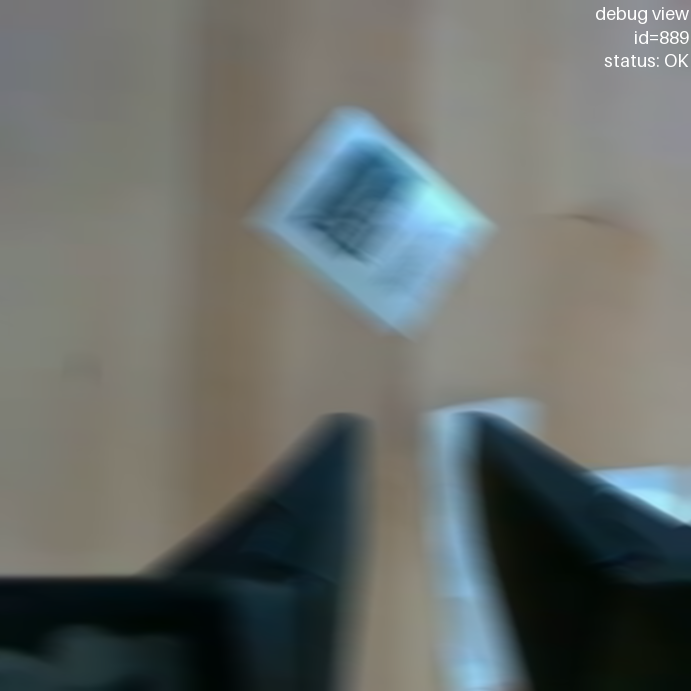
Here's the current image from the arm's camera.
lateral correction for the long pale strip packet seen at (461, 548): right
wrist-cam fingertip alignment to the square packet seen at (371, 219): 1.0 cm to the left; 2.2 cm up
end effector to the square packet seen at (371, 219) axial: 10.4 cm
